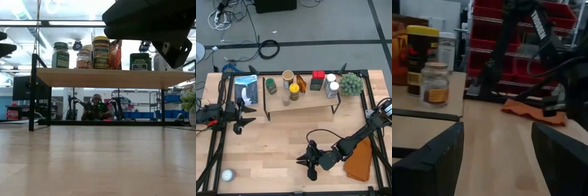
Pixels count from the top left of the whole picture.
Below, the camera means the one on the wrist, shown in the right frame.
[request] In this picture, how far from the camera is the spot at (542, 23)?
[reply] 20.9 inches
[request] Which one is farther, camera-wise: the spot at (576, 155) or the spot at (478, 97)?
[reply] the spot at (478, 97)
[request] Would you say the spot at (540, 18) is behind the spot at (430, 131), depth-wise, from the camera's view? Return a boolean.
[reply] true
